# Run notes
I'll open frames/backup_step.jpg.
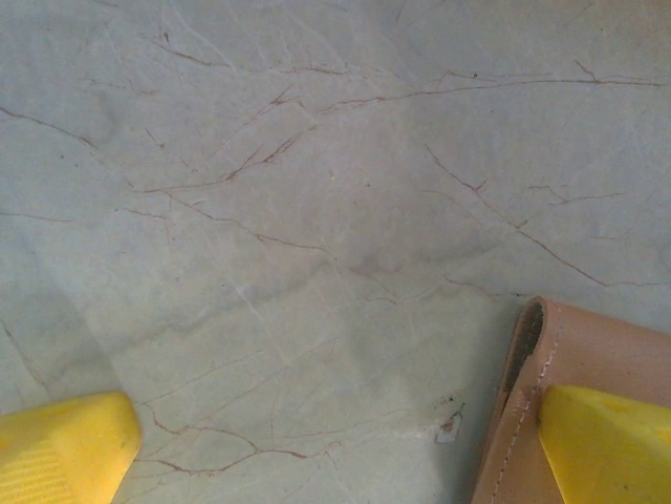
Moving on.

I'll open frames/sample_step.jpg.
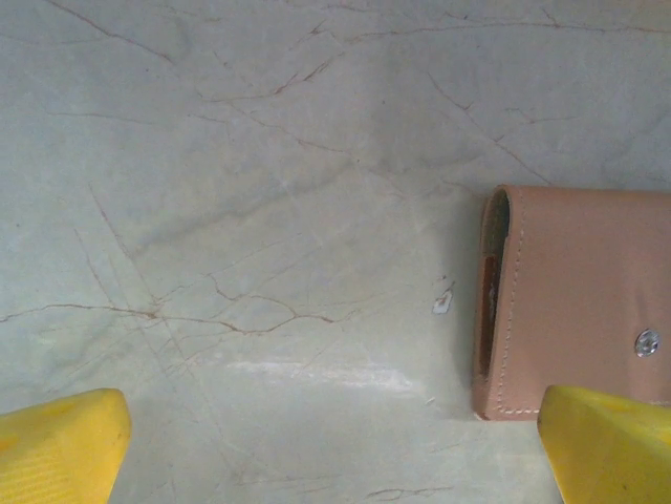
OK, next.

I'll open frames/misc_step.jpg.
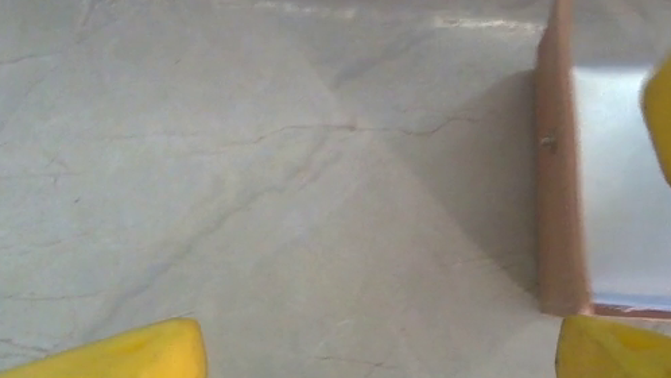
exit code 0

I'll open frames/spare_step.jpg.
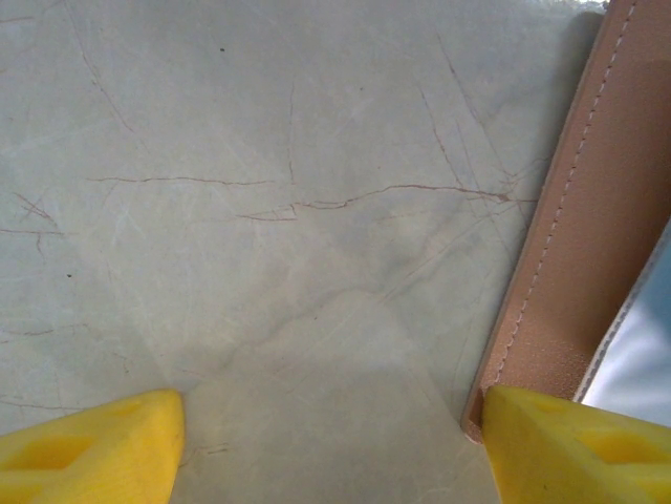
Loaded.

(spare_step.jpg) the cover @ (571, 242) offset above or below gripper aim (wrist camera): 35 mm up
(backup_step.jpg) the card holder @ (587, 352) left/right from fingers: 57 mm right
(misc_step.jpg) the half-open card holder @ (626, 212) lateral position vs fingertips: 98 mm right
